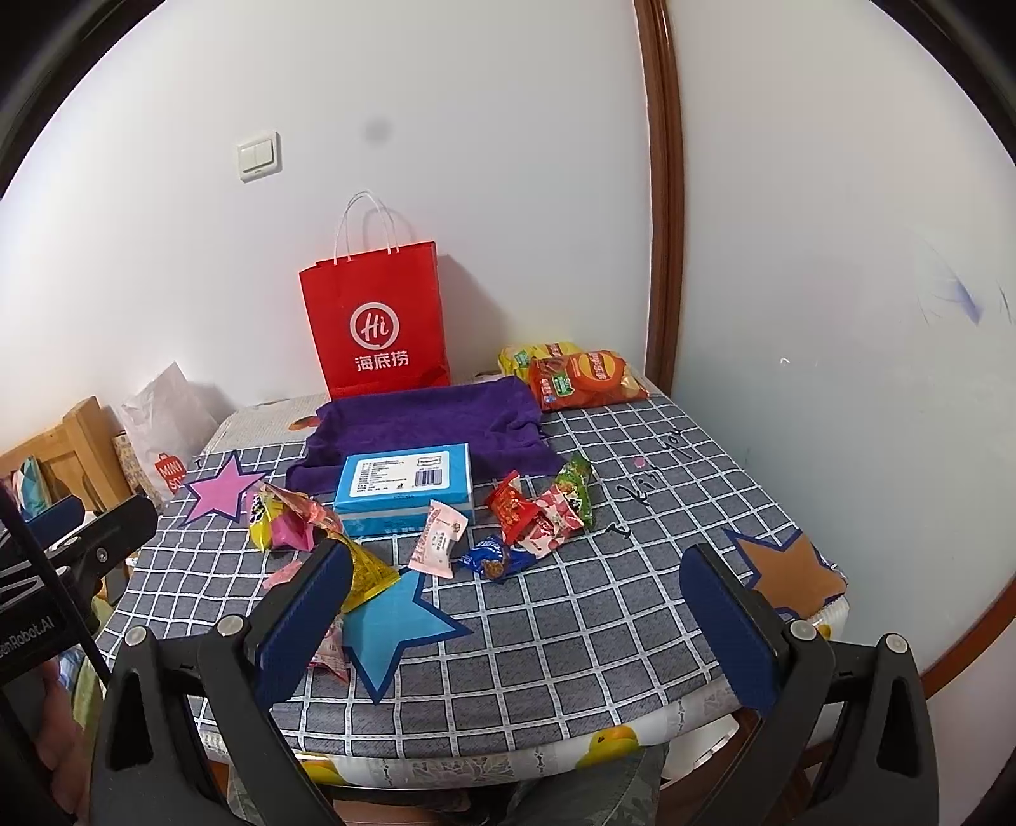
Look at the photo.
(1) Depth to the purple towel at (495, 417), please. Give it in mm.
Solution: The camera is 624 mm from the purple towel at (495, 417).
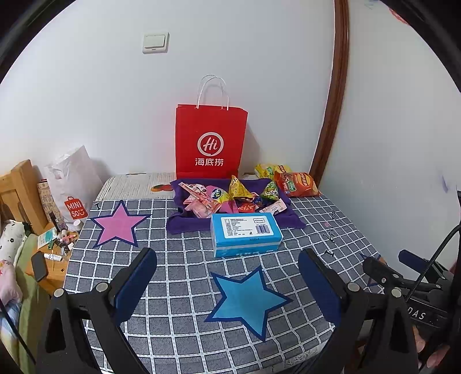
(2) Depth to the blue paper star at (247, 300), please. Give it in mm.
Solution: The camera is 302 mm from the blue paper star at (247, 300).
